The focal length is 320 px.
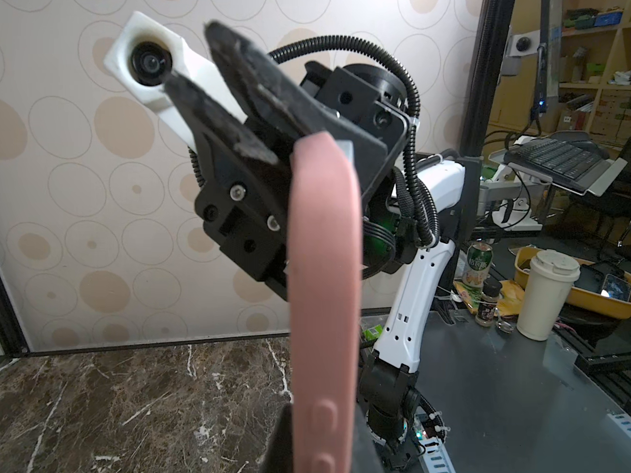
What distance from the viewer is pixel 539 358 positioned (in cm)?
71.3

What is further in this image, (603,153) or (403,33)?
(603,153)

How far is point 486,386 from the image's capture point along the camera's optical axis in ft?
2.118

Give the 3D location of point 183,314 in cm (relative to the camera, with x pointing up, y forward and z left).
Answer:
(-17.7, 78.8, 31.9)

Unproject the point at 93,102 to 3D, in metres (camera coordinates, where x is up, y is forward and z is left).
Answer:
(0.228, 0.592, 0.404)

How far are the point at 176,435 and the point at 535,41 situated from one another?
912 millimetres

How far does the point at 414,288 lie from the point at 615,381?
0.542 meters

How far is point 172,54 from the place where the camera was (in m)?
0.162

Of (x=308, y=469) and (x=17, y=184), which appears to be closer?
(x=308, y=469)

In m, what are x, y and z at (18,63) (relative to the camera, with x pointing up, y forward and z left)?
(0.277, 0.556, 0.509)

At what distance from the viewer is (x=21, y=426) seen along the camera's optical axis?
55.3 centimetres

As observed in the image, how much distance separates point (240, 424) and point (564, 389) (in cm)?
63.3

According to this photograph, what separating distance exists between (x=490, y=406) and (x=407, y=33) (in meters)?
0.677

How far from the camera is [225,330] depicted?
82.2cm

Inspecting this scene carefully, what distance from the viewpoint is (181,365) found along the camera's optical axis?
67.6cm

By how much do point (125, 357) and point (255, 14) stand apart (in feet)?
2.251

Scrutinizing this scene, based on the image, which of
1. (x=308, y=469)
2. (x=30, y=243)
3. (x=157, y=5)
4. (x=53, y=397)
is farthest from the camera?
(x=30, y=243)

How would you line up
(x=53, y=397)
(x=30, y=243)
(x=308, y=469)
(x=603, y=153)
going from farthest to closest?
(x=603, y=153)
(x=30, y=243)
(x=53, y=397)
(x=308, y=469)

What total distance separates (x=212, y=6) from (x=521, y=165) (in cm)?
63.2

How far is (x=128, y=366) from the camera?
26.39 inches

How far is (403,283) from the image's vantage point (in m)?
0.494

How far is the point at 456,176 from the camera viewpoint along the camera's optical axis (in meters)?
0.416
